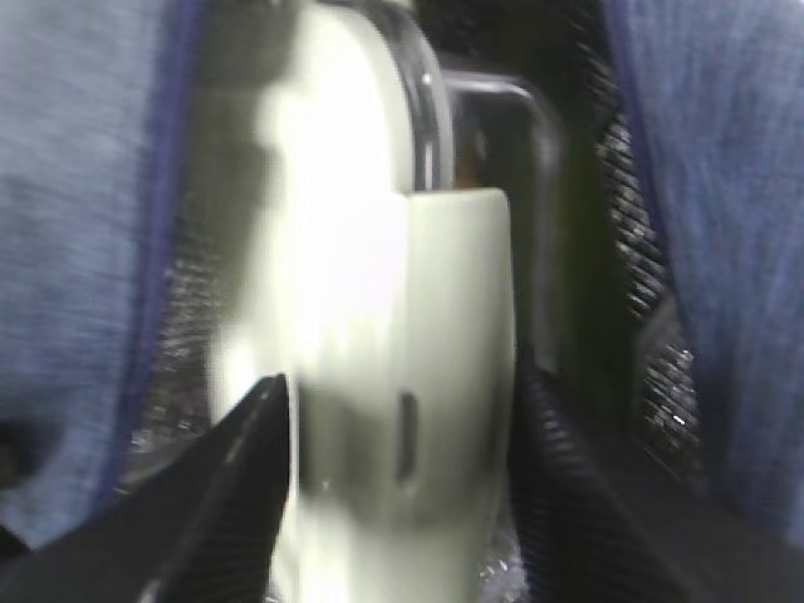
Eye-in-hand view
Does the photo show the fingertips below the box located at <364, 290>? Yes
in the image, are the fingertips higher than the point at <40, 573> Yes
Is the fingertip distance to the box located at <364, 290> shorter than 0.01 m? No
